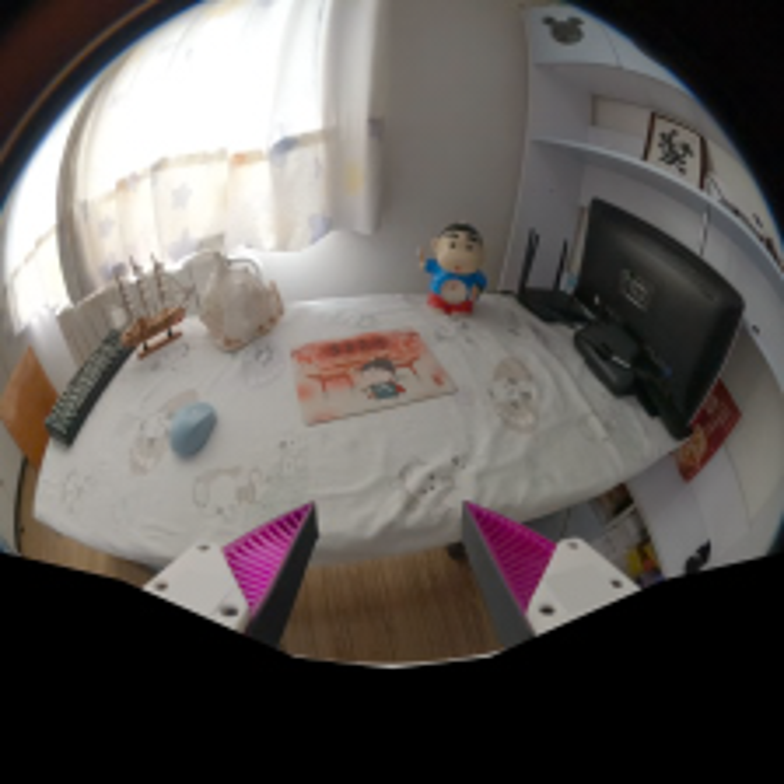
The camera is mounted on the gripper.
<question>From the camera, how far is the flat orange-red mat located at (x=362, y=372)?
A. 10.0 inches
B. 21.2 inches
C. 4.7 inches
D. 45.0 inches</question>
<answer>B.</answer>
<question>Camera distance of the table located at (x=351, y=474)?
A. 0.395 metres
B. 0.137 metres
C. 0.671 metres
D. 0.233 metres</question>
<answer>A.</answer>
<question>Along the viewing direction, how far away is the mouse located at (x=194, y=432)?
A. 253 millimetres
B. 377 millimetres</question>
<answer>B.</answer>
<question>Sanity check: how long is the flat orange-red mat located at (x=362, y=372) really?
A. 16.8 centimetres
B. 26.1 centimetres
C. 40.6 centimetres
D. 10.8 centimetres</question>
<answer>B.</answer>
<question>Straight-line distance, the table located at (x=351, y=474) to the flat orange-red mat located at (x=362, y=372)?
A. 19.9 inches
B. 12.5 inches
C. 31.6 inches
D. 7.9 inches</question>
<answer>D.</answer>
